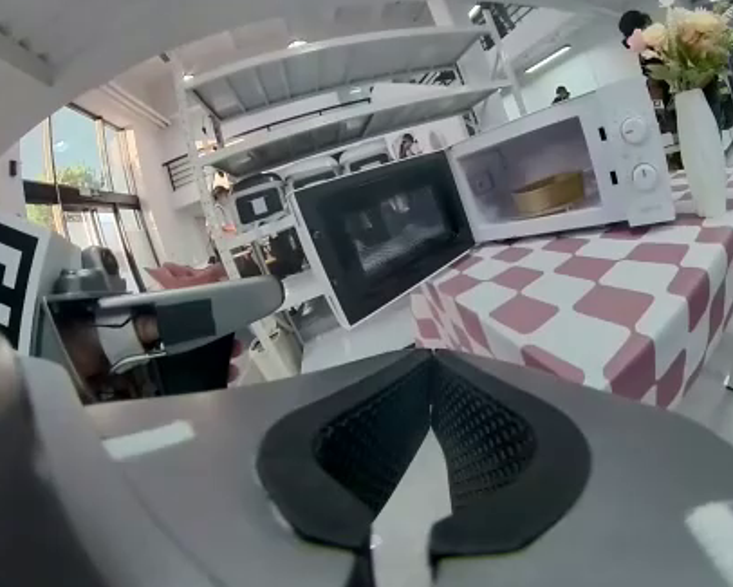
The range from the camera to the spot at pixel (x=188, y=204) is 5.01 meters.
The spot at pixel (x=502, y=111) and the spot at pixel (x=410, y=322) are 1.79 meters apart.
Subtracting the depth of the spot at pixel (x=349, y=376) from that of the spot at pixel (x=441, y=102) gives 1.25 meters.
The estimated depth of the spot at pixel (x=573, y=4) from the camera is 1.45 meters.
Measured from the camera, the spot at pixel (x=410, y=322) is 1.81 meters away.
